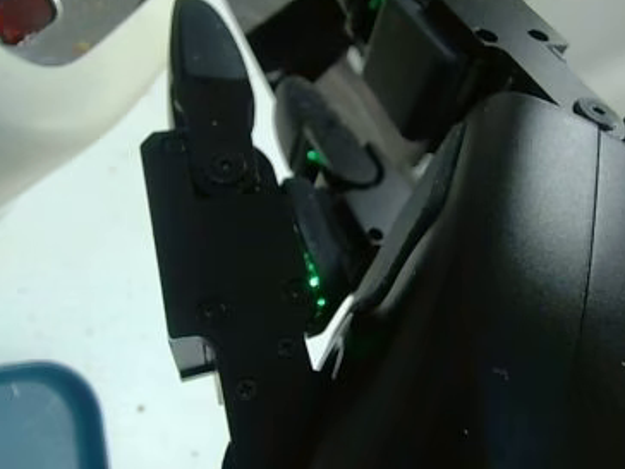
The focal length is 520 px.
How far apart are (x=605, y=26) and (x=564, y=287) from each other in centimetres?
397.0

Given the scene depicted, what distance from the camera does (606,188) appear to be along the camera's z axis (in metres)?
0.070

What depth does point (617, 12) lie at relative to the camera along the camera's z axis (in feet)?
10.572

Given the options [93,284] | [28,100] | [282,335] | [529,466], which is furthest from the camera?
[93,284]

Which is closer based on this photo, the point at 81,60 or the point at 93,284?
the point at 81,60

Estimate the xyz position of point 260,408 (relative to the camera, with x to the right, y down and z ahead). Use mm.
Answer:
(-7, 23, 69)

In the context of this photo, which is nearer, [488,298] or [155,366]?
[488,298]

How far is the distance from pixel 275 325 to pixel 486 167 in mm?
37

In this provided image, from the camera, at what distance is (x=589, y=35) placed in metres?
3.313

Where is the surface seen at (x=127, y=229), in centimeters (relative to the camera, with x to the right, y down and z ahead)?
(-11.9, -0.4, 33.7)

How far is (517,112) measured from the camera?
0.241 ft

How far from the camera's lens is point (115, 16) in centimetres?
15.3

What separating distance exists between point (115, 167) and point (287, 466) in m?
0.313

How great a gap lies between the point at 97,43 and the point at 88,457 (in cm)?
21.1

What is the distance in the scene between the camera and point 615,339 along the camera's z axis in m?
0.060

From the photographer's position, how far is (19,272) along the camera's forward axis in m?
0.270

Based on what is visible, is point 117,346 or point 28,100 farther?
point 117,346

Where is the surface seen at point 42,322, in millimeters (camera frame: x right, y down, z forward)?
(-139, 45, 272)

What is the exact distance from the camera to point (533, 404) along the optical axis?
0.056 m

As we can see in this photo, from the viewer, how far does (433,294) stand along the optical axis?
0.062 m

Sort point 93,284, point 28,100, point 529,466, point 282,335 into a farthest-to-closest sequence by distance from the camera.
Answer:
point 93,284 → point 28,100 → point 282,335 → point 529,466

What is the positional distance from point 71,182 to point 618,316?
31.2 centimetres

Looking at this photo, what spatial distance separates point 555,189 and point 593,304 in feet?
0.052
